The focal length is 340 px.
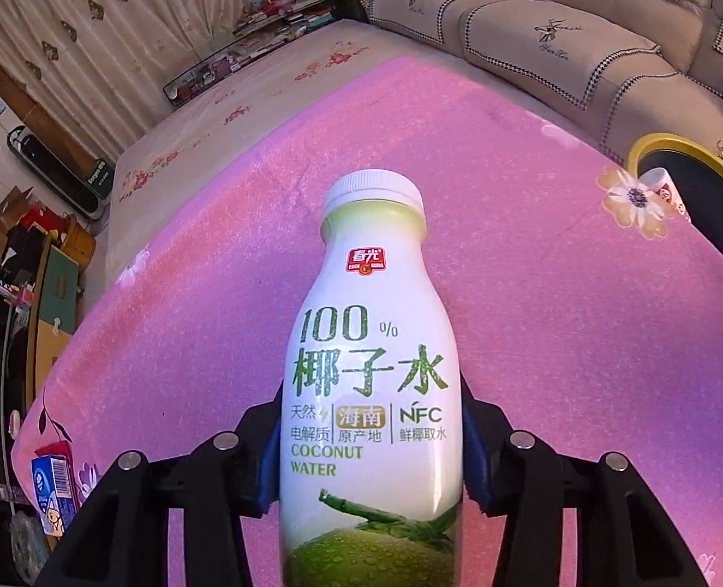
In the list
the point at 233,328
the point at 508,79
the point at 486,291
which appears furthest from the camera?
the point at 508,79

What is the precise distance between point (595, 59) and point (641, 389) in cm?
100.3

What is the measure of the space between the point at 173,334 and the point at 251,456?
0.167 metres

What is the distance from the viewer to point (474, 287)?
0.567 feet

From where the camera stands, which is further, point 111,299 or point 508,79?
point 508,79

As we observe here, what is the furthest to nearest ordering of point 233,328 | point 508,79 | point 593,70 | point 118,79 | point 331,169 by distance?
point 118,79 → point 508,79 → point 593,70 → point 331,169 → point 233,328

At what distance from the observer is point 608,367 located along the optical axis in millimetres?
137

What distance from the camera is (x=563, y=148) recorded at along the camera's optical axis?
0.639 ft

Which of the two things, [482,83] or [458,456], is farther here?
[482,83]

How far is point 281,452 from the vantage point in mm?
80

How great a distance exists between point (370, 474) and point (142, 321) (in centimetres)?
21.5

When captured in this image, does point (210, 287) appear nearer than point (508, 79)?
Yes

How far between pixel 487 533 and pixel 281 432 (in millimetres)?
116

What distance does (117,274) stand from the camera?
3.668 feet

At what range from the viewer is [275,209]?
21.8cm

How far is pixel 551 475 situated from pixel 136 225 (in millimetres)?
1604

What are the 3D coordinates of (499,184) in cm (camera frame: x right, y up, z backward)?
(8.8, 7.1, -19.5)

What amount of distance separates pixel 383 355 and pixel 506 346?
0.323ft

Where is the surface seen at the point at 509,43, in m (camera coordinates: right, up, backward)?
(0.498, 0.850, -0.821)

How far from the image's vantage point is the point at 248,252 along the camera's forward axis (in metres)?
0.213

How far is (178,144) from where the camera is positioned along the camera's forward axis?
1437 millimetres

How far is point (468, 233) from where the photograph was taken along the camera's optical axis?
7.35 inches

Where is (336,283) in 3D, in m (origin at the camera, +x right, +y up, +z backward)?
(-0.008, 0.003, -0.101)
